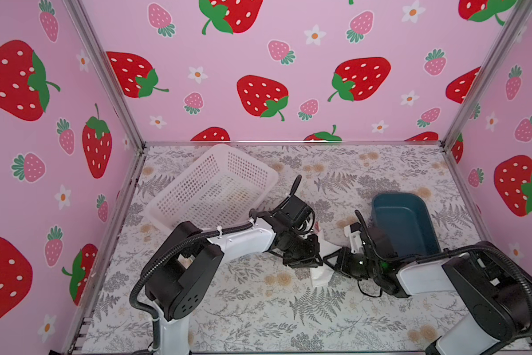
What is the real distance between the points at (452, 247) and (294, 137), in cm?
65.9
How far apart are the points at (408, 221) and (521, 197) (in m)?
0.300
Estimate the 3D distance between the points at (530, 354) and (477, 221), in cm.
40.4
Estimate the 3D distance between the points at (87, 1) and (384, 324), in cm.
115.8
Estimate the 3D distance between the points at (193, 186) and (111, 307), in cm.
40.7
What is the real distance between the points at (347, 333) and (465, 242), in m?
0.469
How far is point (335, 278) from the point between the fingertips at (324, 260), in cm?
5.9
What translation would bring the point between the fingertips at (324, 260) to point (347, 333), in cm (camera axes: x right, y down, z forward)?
4.1, 15.5, -11.6
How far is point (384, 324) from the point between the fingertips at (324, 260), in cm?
22.0
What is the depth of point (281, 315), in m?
0.846
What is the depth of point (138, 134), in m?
1.226
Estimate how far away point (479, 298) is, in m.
0.476
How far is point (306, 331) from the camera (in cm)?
82.1
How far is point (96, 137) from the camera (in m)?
1.003
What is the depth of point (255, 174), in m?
1.071
